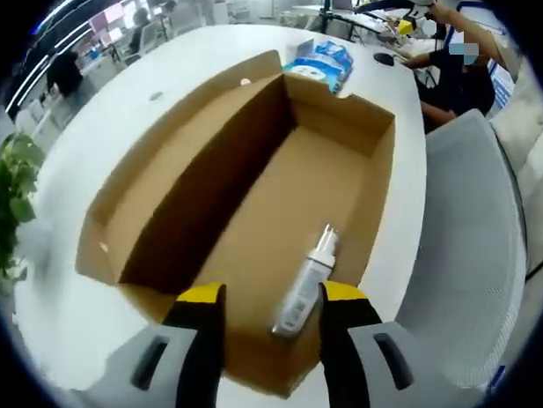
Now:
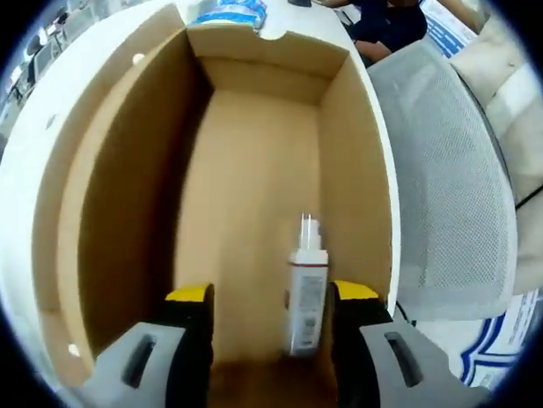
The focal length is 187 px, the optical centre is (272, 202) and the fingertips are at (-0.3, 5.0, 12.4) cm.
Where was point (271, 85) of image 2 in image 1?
[336, 133]
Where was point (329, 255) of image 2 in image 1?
[336, 261]
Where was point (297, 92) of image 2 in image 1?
[355, 142]
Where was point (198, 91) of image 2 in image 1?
[283, 123]
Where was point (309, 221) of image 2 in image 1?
[330, 233]
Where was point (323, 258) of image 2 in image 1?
[330, 262]
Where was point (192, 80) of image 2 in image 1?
[280, 114]
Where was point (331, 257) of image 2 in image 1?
[336, 263]
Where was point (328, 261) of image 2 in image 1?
[333, 265]
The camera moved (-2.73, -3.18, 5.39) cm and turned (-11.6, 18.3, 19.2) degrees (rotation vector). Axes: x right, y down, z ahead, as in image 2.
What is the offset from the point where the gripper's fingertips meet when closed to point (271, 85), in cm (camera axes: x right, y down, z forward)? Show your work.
In image 1: (336, 133)
Lens distortion: too large to triangulate
Estimated depth ~ 17.4 cm
Right of the camera ~ -0.1 cm
Down from the camera ~ -12.7 cm
Offset = (right, down, depth) - fingertips = (-0.1, -12.7, 17.4) - (-0.3, 5.0, 12.4) = (0.2, -17.7, 5.0) cm
Between the fingers? no
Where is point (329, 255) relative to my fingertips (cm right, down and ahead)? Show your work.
In image 1: (336, 261)
Lens distortion: too large to triangulate
Estimated depth ~ 13.9 cm
Right of the camera ~ 4.5 cm
Down from the camera ~ 4.2 cm
Offset = (right, down, depth) - fingertips = (4.5, 4.2, 13.9) - (-0.3, 5.0, 12.4) = (4.8, -0.8, 1.5) cm
Between the fingers? maybe
